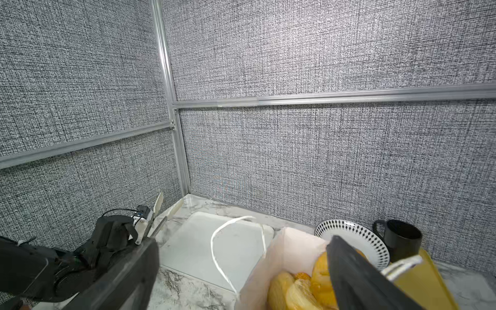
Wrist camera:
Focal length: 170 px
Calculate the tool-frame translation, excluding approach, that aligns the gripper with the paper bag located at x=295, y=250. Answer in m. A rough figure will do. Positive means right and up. (+0.10, -0.22)
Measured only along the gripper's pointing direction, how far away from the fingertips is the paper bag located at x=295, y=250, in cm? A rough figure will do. 15
